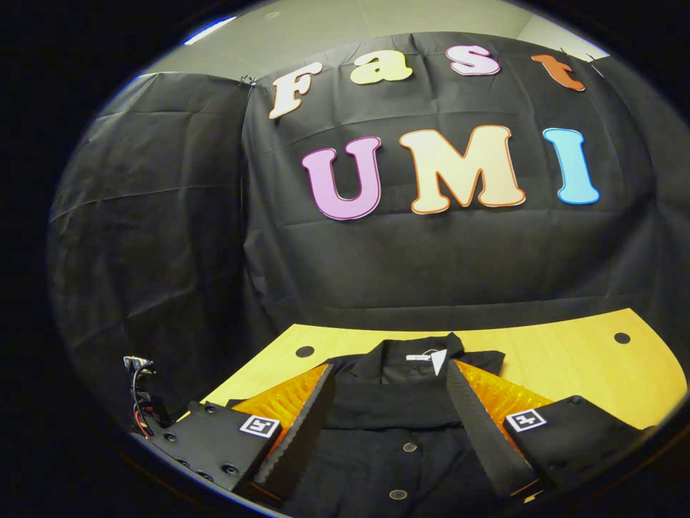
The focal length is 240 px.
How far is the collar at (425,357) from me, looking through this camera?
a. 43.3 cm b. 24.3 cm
a. 43.3 cm
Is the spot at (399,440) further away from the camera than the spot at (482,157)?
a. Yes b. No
b. No
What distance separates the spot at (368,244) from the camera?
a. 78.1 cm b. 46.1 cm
a. 78.1 cm
